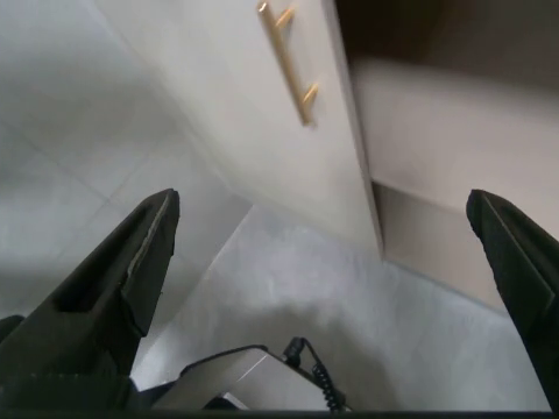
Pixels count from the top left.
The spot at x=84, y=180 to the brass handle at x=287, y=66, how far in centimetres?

Just about 46.3 cm.

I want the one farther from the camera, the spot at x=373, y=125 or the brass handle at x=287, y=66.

The spot at x=373, y=125, I'd say.

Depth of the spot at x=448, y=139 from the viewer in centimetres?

It's 55.9 cm away.

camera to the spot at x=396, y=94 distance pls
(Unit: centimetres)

The spot at x=396, y=94 sits about 61.9 cm away.

